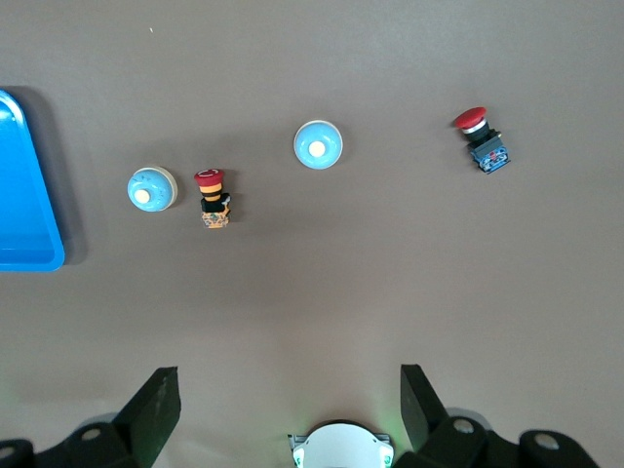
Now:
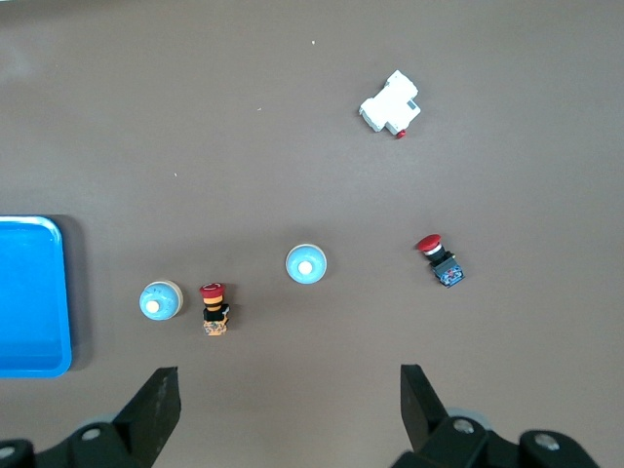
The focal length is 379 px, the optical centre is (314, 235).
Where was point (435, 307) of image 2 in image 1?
[469, 197]
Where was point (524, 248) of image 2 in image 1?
[588, 125]
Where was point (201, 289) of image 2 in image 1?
[196, 175]
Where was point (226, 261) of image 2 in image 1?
[223, 143]
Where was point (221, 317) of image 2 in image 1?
[222, 208]
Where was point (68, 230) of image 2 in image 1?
[32, 107]
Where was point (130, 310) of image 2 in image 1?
[118, 200]
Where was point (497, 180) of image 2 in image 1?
[571, 31]
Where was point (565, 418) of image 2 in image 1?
[597, 317]
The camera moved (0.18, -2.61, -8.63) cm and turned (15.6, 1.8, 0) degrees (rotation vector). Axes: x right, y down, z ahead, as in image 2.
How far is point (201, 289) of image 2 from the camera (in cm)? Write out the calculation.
In image 1: (196, 175)
Lens distortion: small
With the camera's turn undone = (196, 175) rotated by (-15.6, -1.8, 0) degrees = (183, 279)
Parallax in x = 183 - 201 = -18 px
Pixels from centre = 183 - 314 = -131 px
Depth = (focal length * move right - pixels from centre * move ahead) / parallax = (379 * 0.18 - (-131) * (-8.63)) / (-18) = (68.22 - 1130.53) / (-18) = -1062.31 / (-18) = 59.0 cm
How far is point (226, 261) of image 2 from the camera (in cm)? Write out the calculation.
In image 1: (223, 143)
Lens distortion: small
With the camera's turn undone = (223, 143) rotated by (-15.6, -1.8, 0) degrees = (213, 248)
Parallax in x = 213 - 226 = -13 px
Pixels from centre = 213 - 314 = -101 px
Depth = (focal length * move right - pixels from centre * move ahead) / parallax = (379 * 0.18 - (-101) * (-8.63)) / (-13) = (68.22 - 871.63) / (-13) = -803.41 / (-13) = 61.8 cm
